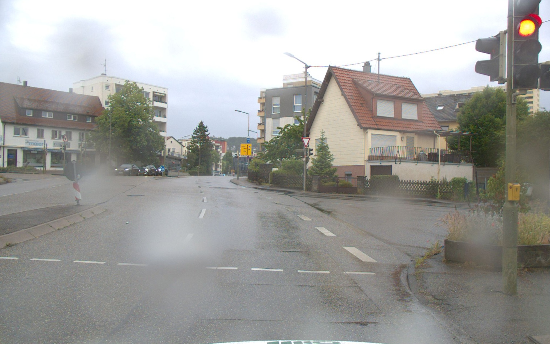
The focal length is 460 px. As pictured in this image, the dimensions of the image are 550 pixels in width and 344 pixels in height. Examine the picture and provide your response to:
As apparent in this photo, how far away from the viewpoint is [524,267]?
6.63 m

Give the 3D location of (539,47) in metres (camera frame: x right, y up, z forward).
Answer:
(2.96, 1.32, 5.27)

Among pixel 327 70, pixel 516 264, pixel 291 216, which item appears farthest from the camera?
pixel 327 70

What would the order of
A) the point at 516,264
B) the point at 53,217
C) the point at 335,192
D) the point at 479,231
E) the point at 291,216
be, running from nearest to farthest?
the point at 516,264
the point at 479,231
the point at 53,217
the point at 291,216
the point at 335,192

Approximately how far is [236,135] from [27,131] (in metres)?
35.4

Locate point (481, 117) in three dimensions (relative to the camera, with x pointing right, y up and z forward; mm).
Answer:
(17395, 4266, 39738)

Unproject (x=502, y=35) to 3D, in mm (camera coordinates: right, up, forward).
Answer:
(2747, 1565, 5696)

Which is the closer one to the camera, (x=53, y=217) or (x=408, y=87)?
(x=53, y=217)

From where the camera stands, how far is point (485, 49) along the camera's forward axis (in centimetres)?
565

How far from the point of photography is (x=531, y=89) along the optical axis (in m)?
5.32

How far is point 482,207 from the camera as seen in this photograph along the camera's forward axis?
8066 mm

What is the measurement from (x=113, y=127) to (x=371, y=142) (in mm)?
52909

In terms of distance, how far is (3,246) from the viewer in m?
8.05

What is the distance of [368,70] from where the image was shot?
37753 mm

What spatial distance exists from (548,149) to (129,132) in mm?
60885

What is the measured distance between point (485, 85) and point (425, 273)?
127ft

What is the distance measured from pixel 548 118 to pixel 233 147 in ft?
134

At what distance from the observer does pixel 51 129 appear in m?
72.4

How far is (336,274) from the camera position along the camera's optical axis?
6989 mm

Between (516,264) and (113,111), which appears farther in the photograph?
(113,111)

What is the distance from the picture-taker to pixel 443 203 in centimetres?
2362

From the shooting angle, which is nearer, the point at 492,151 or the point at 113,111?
the point at 492,151

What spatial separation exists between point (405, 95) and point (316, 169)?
9.69m
